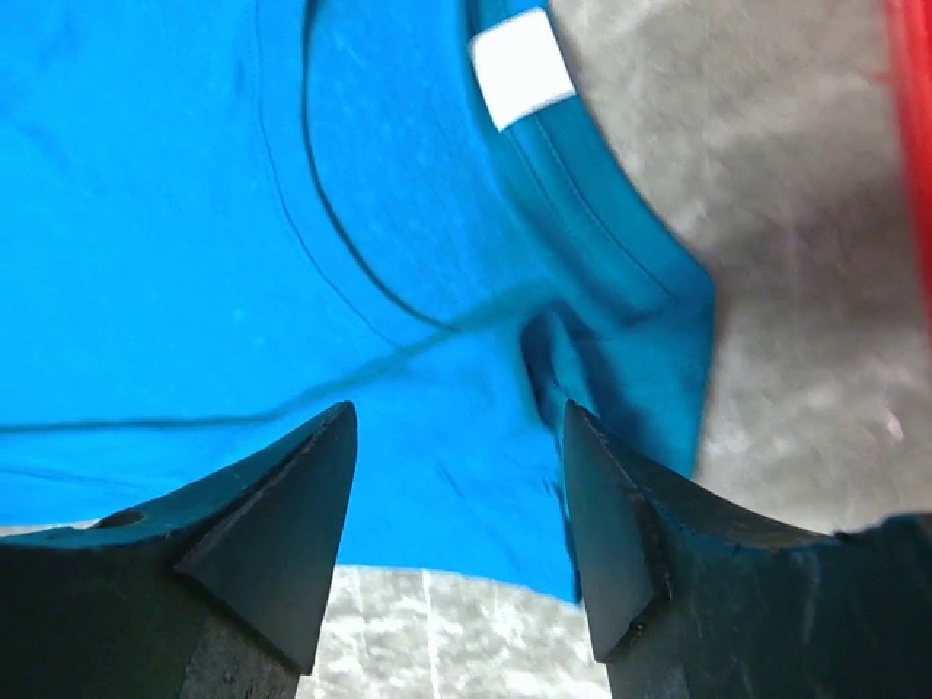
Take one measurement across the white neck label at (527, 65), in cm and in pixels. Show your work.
True size ≈ 2.4 cm
Opposite edges: (479, 84), (559, 53)
Size in pixels = sqrt((559 - 479)^2 + (84 - 53)^2) = 86 px
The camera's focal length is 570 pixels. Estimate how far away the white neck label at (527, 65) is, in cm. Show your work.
Distance = focal length * true size / size in pixels = 570 * 2.4 / 86 = 15.9 cm
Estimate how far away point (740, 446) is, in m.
0.183
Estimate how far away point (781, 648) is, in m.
0.047
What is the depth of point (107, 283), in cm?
27.2
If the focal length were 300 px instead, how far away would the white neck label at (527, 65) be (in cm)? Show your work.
Distance = focal length * true size / size in pixels = 300 * 2.4 / 86 = 8.4 cm
